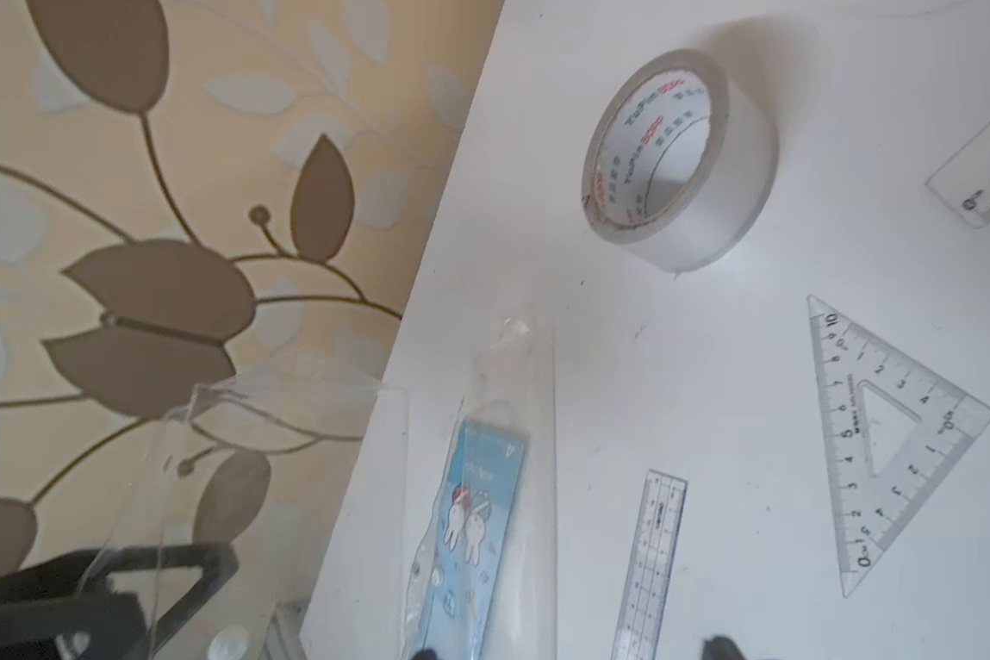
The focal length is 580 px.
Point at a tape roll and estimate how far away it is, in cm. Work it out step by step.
Position in the image: (640, 186)
Endpoints: (601, 119), (763, 202)
Apparent span = √((763 - 601)² + (202 - 119)²) = 182 px
Real span ≈ 10.0 cm
Depth = focal length × real span / apparent span = 580 × 10.0 / 182 = 31.9 cm
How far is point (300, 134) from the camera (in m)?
0.546
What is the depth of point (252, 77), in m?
0.514
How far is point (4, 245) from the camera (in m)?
0.443
